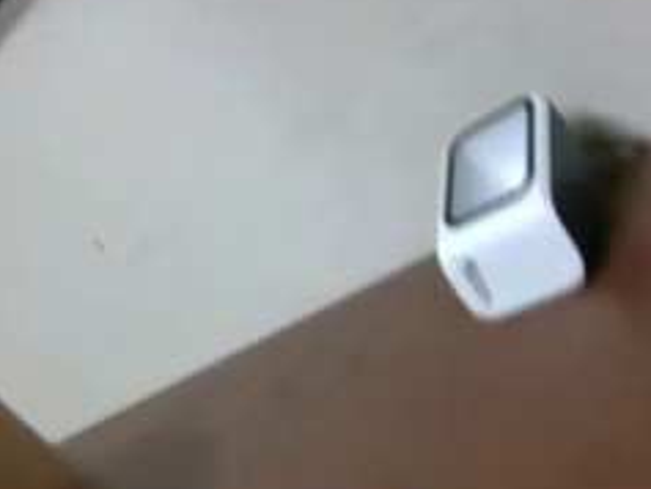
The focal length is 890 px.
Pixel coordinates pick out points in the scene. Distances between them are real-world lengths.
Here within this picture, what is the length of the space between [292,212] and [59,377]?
0.42 metres

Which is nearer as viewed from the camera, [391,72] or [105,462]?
[391,72]

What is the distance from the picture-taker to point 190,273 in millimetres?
851

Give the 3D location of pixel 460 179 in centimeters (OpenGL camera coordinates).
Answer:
(8.7, 4.1, -57.4)

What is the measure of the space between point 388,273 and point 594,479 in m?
0.39

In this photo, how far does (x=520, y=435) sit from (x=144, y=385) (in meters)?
0.61

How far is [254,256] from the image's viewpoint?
80.9cm

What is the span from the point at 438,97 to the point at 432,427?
0.827 ft

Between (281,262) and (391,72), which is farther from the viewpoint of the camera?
(281,262)

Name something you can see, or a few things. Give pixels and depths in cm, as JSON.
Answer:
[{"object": "scanner", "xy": [515, 210], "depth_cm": 51.2}]

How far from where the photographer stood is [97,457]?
0.95 meters

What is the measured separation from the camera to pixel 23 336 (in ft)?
3.30

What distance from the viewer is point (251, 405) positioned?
746 mm

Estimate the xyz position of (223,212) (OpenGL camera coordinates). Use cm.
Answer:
(-8.7, 2.6, -79.1)

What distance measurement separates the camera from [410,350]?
61.8 centimetres

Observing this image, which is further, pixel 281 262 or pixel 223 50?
pixel 281 262

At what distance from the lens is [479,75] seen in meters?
0.63

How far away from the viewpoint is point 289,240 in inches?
30.67
